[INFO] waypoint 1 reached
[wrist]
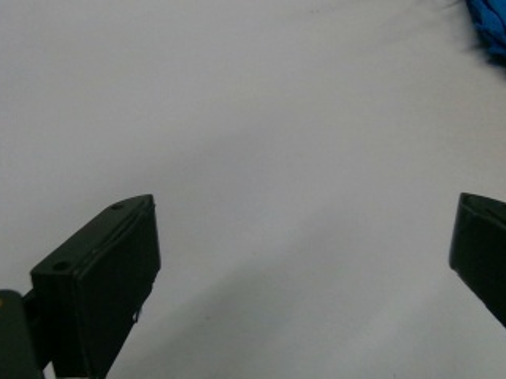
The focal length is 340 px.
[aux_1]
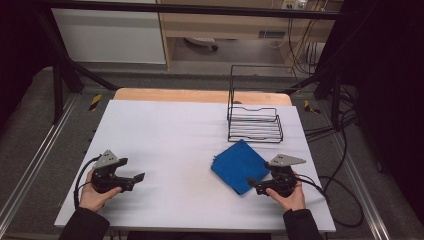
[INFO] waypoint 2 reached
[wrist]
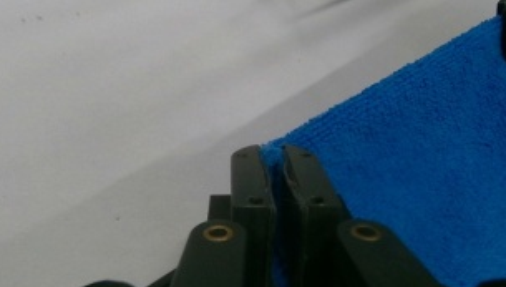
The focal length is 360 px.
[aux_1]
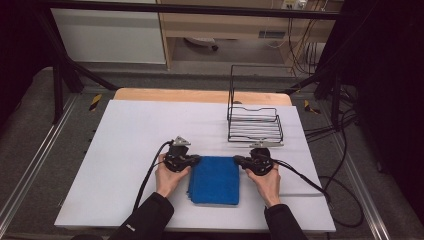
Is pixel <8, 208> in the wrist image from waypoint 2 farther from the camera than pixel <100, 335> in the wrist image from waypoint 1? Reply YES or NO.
YES
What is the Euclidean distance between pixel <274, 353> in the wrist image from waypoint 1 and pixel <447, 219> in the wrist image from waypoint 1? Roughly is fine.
~4 in
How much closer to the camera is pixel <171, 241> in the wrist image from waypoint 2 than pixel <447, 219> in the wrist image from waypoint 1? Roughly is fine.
2 in
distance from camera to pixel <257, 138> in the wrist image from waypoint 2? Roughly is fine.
~6 in
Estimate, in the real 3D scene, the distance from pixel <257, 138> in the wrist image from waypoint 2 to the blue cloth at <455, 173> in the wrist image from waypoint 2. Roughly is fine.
~3 in
